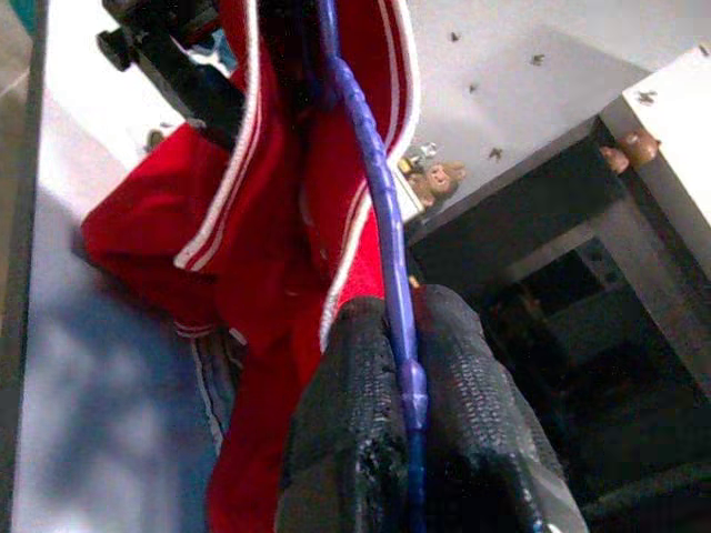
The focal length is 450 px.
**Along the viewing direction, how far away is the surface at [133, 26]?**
approximately 19.5 centimeters

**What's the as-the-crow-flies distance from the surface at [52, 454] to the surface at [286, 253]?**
approximately 11.5 centimeters

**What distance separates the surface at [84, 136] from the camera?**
approximately 29.1 centimeters

